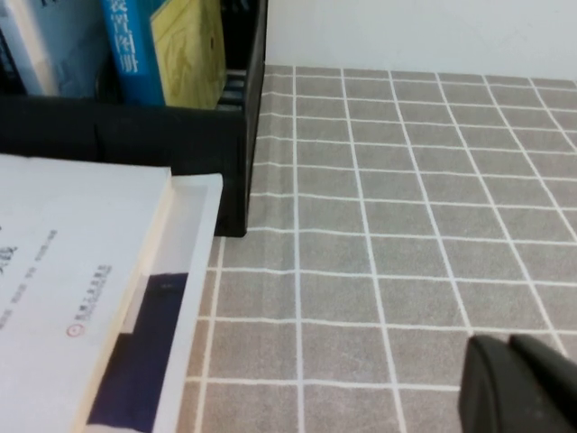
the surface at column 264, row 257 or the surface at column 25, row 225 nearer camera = the surface at column 25, row 225
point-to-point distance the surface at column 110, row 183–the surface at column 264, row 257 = 11 cm
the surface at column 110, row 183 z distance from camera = 31 cm
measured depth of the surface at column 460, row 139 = 49 cm
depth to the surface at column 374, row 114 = 52 cm
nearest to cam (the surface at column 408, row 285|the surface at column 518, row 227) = the surface at column 408, row 285
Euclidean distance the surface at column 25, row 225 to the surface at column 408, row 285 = 22 cm
